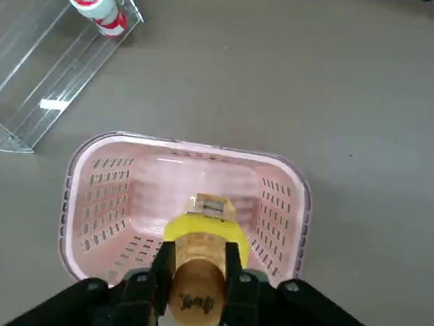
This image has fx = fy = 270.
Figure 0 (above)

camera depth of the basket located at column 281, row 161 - 32.8 cm.
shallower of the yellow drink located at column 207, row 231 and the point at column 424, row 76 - The yellow drink located at column 207, row 231.
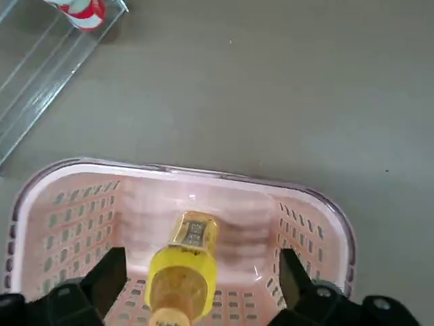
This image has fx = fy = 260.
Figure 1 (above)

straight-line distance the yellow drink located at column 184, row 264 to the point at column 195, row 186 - 17.5 cm.
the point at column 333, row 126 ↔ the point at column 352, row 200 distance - 11.6 cm.
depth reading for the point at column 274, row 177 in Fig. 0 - 38.9 cm.
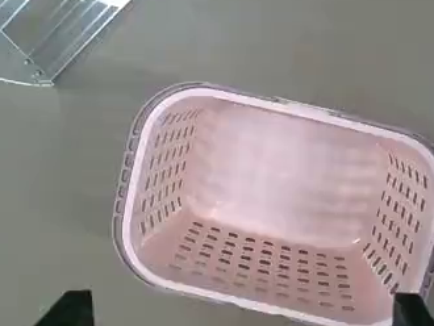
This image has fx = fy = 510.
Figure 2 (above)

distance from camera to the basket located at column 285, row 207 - 63.6 cm.
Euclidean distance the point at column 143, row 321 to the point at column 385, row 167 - 37.3 cm.
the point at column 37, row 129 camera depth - 66.9 cm.
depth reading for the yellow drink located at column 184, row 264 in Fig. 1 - 22.1 cm.
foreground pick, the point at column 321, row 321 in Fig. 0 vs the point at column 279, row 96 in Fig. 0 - The point at column 321, row 321 in Fig. 0.
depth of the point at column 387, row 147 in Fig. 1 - 39.5 cm.
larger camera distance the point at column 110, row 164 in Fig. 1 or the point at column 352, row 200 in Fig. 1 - The point at column 352, row 200 in Fig. 1.
